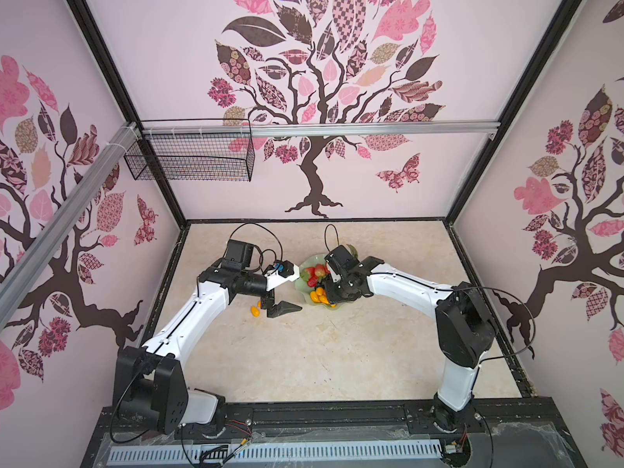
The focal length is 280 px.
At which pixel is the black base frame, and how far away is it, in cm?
(513, 431), 74.3 cm
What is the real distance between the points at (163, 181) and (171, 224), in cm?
20.8
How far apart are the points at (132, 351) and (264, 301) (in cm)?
32.9
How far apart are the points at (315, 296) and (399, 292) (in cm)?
40.3
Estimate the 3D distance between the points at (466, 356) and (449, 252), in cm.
71.8
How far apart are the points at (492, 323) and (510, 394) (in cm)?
46.9
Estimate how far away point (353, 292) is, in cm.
76.2
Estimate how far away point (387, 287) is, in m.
0.612
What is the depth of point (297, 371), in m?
0.842
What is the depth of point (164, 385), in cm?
40.8
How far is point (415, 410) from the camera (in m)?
0.775
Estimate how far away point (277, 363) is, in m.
0.866
